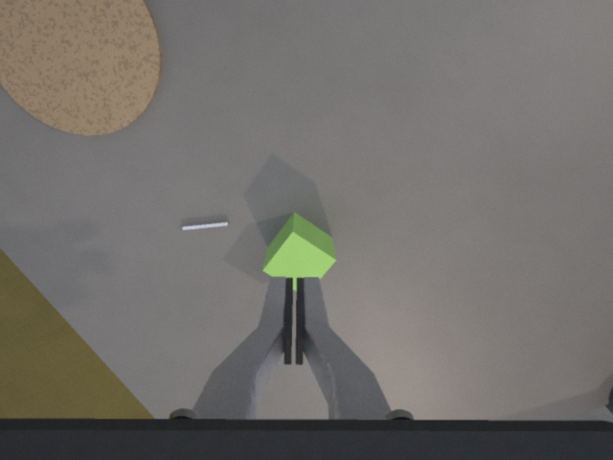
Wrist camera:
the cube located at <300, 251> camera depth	23.5 cm
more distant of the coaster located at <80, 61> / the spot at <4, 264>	the spot at <4, 264>
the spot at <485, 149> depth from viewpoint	24.4 cm
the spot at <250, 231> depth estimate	26.6 cm
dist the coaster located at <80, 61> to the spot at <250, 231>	14.2 cm
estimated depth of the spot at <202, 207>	25.9 cm
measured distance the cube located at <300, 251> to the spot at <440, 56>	14.2 cm
